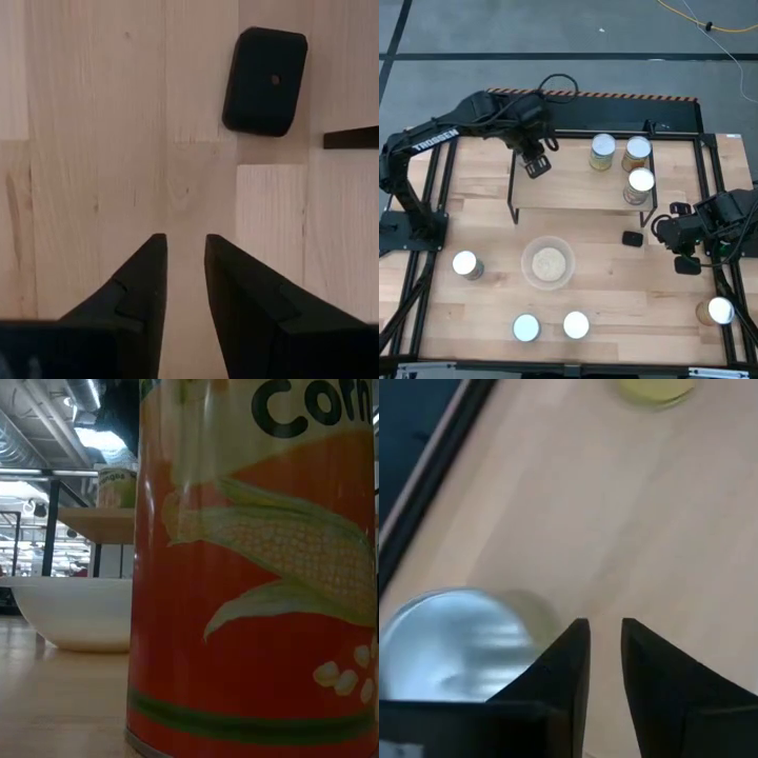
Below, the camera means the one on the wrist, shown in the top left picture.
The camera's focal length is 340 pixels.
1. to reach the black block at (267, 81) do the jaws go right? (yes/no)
yes
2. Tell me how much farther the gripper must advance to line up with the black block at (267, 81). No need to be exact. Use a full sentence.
The forward distance from the fingertips along the gripper's axis to the black block at (267, 81) is 11cm.
